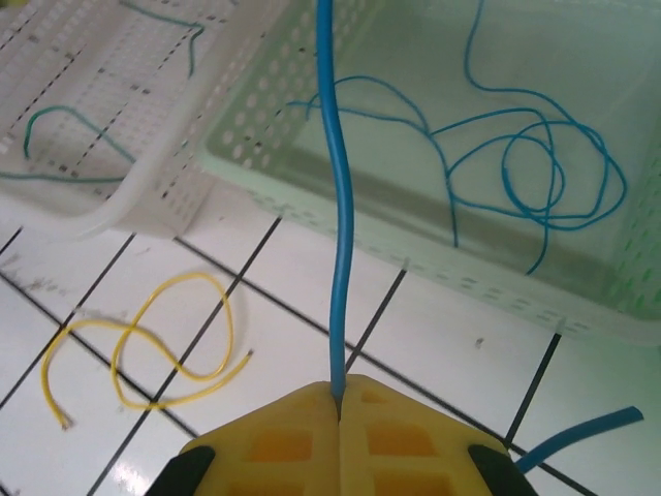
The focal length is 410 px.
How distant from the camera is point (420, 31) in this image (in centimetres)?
34.2

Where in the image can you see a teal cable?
[61,109]

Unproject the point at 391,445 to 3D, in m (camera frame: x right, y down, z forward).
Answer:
(0.011, 0.034, 0.071)

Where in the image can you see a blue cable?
[343,258]

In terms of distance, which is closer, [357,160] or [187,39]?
[357,160]

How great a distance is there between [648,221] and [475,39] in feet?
0.647

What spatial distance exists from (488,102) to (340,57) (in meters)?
0.126

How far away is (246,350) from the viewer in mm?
274

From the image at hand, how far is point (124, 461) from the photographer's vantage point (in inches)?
10.27

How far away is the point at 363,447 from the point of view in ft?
0.209

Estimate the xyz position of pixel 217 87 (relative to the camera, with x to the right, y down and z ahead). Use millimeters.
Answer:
(-72, -105, 259)

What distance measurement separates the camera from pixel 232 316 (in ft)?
0.933

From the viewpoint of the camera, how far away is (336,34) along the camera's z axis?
0.325 meters

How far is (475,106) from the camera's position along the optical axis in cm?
30.7

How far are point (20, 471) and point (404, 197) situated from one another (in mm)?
320

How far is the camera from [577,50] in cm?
30.9

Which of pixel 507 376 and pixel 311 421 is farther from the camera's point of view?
pixel 507 376

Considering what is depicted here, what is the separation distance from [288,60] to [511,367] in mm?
247

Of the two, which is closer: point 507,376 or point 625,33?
point 507,376

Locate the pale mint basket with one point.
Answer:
(387,222)
